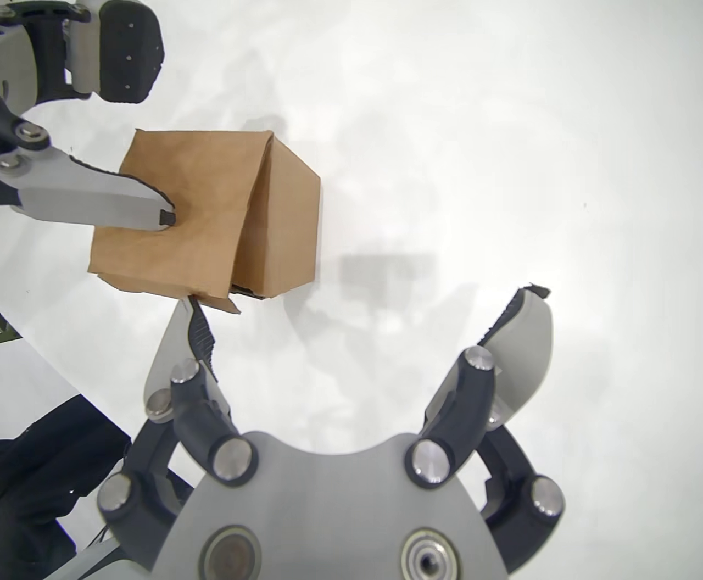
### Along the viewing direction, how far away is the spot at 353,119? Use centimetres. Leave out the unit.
18.6

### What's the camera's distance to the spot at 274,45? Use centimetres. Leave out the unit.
19.1

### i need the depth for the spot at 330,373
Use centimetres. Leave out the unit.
21.7

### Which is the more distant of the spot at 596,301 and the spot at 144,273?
spot at 596,301

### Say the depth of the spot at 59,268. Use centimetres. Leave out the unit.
27.1

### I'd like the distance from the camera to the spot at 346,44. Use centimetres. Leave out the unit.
18.1

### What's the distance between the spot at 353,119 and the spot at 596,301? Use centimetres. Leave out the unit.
21.1

